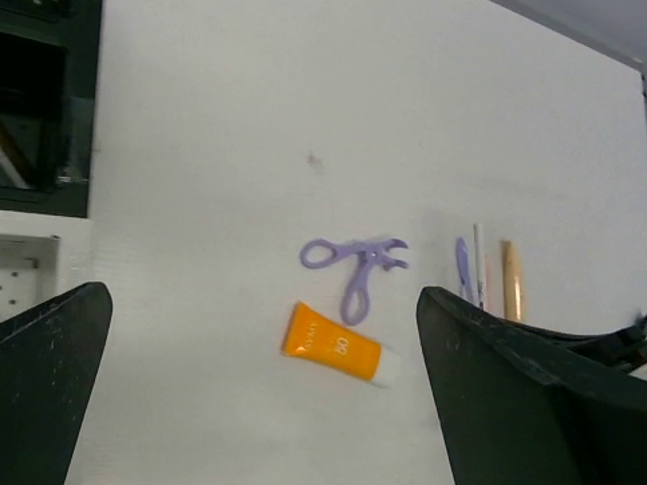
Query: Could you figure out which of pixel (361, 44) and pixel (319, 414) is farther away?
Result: pixel (361, 44)
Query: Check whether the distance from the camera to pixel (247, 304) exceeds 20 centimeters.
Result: yep
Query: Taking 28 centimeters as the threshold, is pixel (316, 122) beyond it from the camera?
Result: yep
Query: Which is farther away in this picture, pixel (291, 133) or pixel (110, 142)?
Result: pixel (291, 133)
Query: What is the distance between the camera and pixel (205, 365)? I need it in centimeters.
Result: 40.0 centimeters
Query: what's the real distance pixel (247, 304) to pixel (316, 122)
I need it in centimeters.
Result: 18.3 centimeters
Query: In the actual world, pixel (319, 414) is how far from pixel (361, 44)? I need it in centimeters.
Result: 36.0 centimeters
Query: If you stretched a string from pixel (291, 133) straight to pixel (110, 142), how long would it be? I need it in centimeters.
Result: 16.1 centimeters
